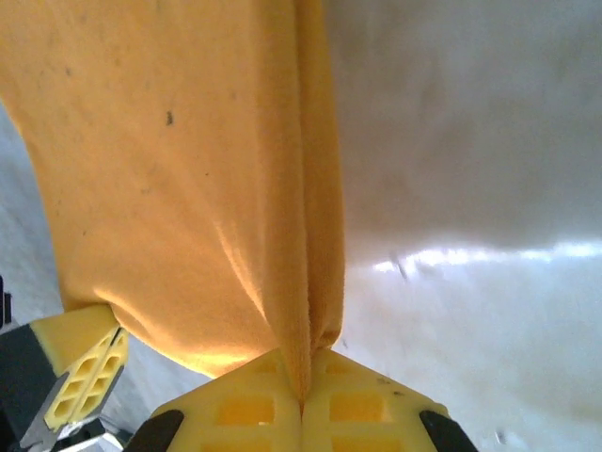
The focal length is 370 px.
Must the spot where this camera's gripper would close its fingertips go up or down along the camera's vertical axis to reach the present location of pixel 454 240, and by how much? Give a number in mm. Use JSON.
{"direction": "up", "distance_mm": 32}

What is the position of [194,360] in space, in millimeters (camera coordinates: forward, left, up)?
(182, 53, -64)

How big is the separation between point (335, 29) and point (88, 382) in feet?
0.704

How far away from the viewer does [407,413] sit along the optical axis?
0.203 ft

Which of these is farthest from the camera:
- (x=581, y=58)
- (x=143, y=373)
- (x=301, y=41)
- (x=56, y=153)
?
(x=143, y=373)

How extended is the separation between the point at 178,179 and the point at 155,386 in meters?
0.249

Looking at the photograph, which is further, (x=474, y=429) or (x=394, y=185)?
(x=474, y=429)

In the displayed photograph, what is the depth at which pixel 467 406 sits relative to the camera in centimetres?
13.0

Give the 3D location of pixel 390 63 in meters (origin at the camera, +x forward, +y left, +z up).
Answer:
(0.091, -0.022, 0.041)

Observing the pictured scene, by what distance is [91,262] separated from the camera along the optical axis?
0.206 m

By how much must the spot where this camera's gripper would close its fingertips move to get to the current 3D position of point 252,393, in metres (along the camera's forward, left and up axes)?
(-0.023, 0.010, 0.004)

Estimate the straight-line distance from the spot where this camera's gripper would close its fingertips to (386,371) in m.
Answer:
0.064

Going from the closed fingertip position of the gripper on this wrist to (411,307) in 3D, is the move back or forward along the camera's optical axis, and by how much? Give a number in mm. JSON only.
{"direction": "forward", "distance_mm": 30}

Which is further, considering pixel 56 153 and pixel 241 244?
pixel 56 153

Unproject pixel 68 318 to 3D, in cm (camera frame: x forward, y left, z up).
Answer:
(19.8, 12.6, -4.8)

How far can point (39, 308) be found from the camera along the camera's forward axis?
442 mm

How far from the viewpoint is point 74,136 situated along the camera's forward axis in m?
0.183

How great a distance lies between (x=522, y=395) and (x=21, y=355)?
22.0 cm

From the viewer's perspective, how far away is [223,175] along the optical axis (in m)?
0.132

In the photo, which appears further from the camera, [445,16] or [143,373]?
[143,373]

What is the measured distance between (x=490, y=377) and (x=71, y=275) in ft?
0.733

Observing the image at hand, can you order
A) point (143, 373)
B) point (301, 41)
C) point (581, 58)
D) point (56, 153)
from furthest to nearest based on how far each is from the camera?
point (143, 373) → point (56, 153) → point (301, 41) → point (581, 58)

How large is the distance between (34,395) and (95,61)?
0.518ft

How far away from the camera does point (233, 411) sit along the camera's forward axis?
0.235 ft

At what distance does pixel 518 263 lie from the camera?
0.316 ft

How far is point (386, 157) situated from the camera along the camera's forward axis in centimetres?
10.3

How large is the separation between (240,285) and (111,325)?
10.3cm
